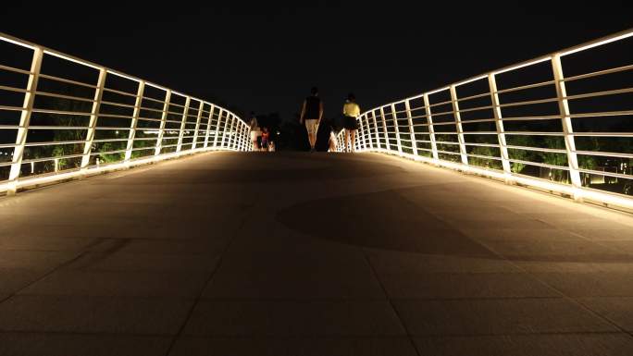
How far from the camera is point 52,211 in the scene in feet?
16.7

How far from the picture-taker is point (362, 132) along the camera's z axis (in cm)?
2242

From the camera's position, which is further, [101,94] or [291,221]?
[101,94]

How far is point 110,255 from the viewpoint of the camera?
3.56 metres

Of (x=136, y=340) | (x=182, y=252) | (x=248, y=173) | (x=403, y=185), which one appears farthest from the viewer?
(x=248, y=173)

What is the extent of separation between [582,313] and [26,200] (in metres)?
5.65

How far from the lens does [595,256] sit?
3670mm

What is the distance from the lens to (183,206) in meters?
5.51

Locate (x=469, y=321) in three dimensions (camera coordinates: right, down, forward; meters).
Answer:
(0.77, 0.72, 2.51)

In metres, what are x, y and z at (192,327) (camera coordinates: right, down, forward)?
(-0.60, 0.72, 2.41)

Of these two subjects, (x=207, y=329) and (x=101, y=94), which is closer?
(x=207, y=329)

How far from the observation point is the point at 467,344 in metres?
2.26

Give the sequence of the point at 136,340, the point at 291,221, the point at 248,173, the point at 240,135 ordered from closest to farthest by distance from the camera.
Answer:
the point at 136,340
the point at 291,221
the point at 248,173
the point at 240,135

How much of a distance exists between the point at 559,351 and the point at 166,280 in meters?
2.17

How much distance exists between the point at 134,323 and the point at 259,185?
16.6 ft

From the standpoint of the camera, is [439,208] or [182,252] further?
[439,208]

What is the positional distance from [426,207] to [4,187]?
499 cm

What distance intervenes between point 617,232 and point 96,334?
424 cm

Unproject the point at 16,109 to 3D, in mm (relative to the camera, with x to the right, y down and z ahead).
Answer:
(-3585, -818, 5973)

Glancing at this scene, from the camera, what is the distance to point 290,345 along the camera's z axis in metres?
2.24

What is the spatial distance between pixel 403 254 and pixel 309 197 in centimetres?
276

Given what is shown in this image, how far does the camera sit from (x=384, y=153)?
16.9 meters

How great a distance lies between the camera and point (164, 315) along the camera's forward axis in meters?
2.54
